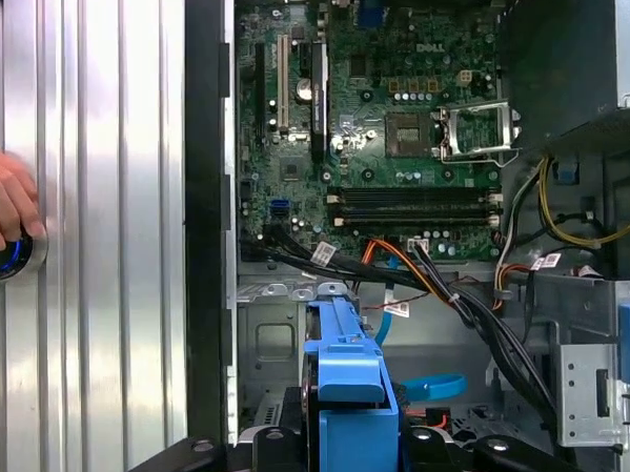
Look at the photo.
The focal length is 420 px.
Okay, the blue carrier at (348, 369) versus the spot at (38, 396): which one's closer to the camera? the blue carrier at (348, 369)
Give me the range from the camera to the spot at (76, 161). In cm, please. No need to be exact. 41cm
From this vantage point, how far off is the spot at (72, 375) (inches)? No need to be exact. 16in
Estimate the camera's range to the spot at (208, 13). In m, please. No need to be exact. 0.24m
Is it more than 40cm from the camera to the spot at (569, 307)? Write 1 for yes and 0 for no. 0
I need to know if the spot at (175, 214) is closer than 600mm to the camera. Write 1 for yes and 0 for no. 1
